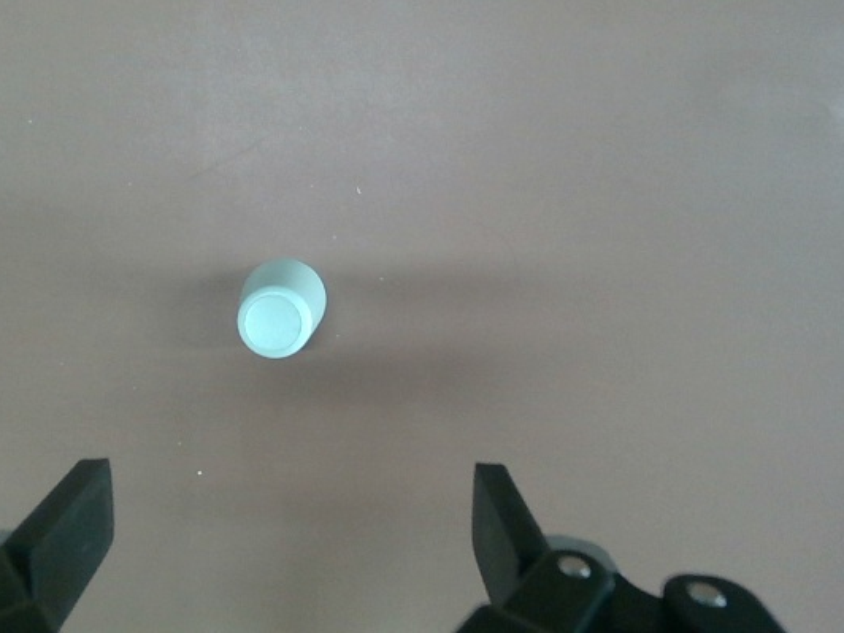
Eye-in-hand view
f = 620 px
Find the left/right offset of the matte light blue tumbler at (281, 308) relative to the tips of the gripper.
3.0 cm to the left

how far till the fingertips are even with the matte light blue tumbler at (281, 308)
29.4 cm

